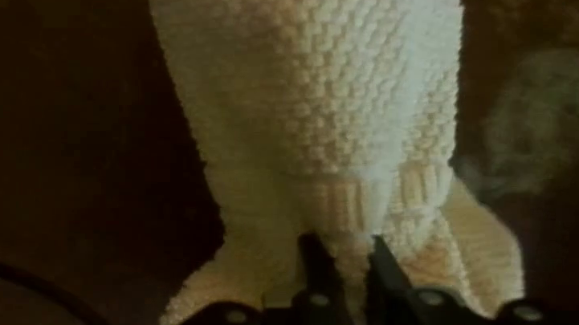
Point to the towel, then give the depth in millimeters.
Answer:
[315, 72], 153 millimeters

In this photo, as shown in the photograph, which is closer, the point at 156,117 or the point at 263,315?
the point at 263,315

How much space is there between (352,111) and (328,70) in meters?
0.01

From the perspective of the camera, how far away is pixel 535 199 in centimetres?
29.2

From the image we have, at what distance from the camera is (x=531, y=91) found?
289 mm

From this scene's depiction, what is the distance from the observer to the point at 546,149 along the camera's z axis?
293 mm

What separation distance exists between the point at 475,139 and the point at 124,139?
0.16 meters

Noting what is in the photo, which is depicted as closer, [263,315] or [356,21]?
[263,315]

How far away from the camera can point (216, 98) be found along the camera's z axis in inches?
6.47

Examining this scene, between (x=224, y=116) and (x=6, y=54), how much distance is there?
0.11 m

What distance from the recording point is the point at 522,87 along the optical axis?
0.29m

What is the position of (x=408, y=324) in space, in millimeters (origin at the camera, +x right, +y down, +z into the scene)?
(25, 34, 125)

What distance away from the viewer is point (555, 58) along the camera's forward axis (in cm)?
29.3

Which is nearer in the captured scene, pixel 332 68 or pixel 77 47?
pixel 332 68

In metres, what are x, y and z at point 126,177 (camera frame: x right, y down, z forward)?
(-0.066, 0.006, 0.234)

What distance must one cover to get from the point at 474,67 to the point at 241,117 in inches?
6.10

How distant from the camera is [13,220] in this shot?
0.22 meters

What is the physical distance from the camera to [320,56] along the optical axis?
0.499 ft
